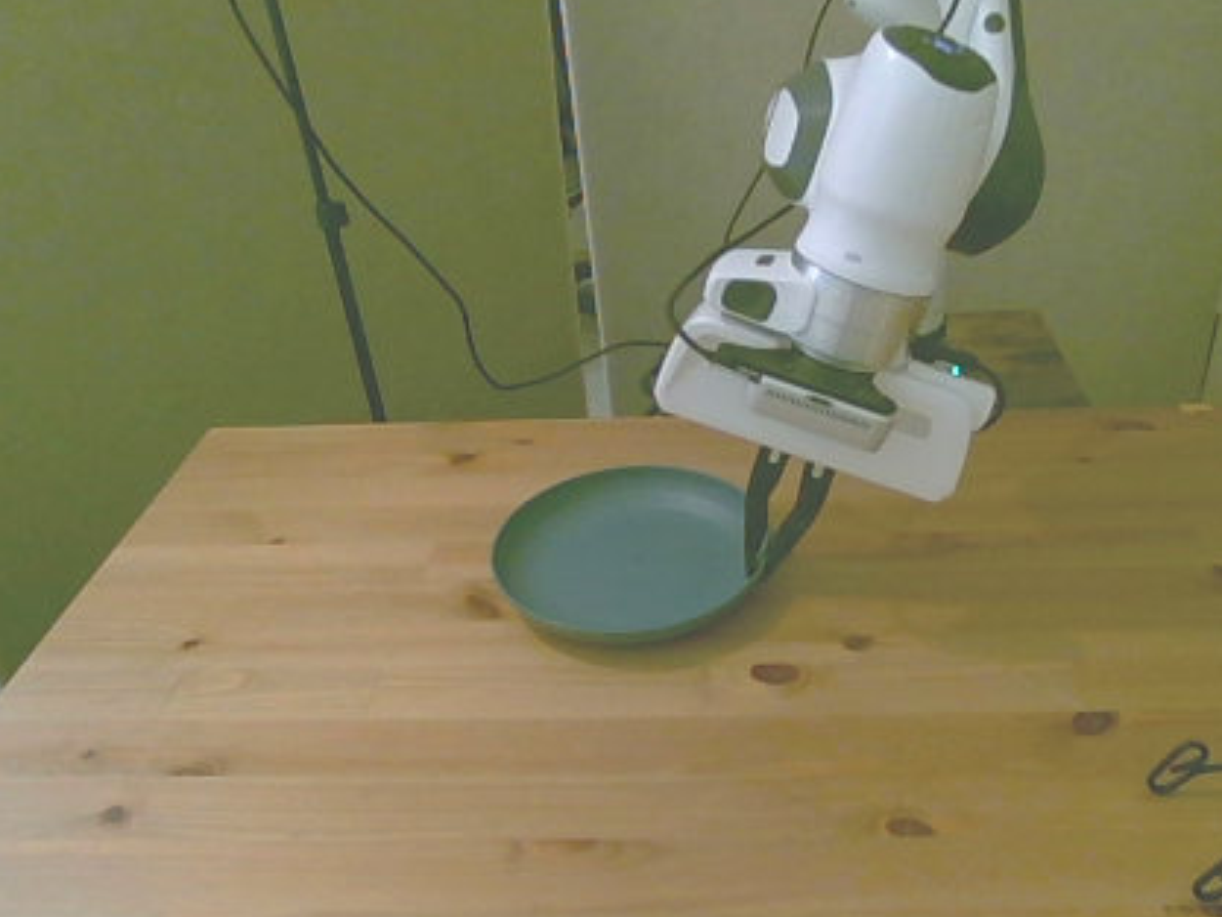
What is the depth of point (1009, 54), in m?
0.73
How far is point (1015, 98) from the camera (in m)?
0.72
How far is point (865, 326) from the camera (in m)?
0.65
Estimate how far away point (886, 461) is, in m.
0.71
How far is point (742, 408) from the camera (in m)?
0.71
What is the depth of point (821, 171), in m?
0.64
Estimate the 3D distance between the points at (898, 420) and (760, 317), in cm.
10.8
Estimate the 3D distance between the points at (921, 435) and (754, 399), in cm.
10.5
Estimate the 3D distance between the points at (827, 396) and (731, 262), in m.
0.10
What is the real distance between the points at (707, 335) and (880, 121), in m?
0.16
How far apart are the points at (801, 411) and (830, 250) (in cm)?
10.8
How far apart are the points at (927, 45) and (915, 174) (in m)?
0.07
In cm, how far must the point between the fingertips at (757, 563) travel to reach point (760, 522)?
3.9
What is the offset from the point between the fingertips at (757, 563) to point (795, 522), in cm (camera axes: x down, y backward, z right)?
-2.9, 3.2, 2.4
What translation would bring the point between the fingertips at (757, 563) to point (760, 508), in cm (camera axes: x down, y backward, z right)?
-3.8, 3.2, 0.1
